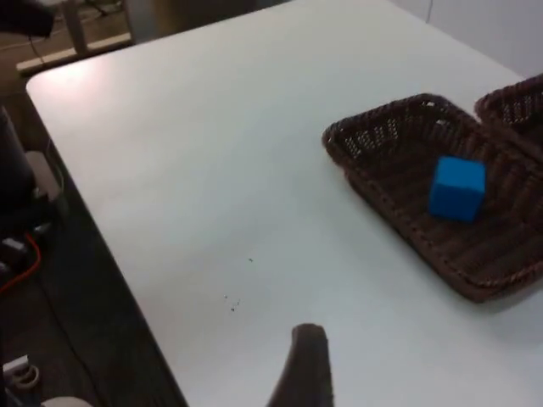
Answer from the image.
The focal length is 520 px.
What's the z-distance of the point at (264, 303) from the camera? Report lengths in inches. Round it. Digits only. 21
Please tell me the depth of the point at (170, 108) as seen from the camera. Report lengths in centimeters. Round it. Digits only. 79
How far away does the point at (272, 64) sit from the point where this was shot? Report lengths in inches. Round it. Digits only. 34
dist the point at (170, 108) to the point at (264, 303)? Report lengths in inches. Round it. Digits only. 15
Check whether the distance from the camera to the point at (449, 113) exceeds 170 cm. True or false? False.
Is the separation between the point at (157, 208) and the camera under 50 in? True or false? True.
